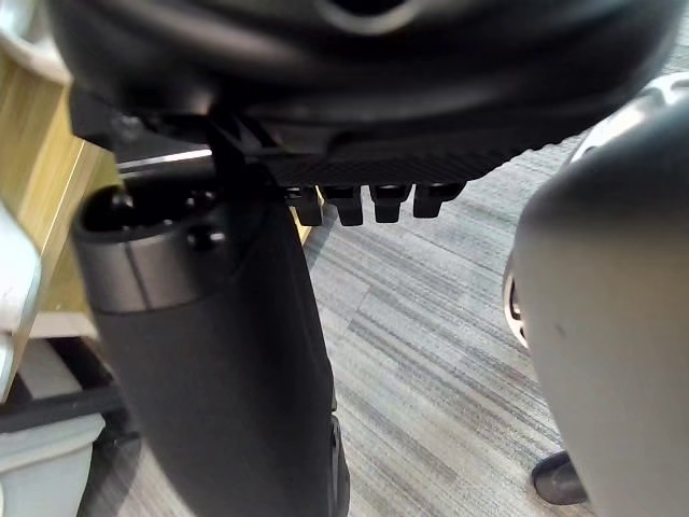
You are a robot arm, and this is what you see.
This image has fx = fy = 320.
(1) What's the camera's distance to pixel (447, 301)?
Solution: About 579 millimeters.
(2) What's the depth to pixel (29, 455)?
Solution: The camera is 622 millimeters from pixel (29, 455).
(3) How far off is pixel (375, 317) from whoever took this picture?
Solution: Its depth is about 633 millimeters.
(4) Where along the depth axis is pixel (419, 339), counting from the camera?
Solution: Approximately 592 millimeters.
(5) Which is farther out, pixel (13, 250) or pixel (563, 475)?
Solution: Pixel (563, 475).
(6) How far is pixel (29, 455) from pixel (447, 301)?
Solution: Looks like 866 millimeters.
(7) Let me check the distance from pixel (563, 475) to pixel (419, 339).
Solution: Just about 273 millimeters.
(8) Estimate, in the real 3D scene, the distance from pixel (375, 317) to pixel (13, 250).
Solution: Close to 507 millimeters.
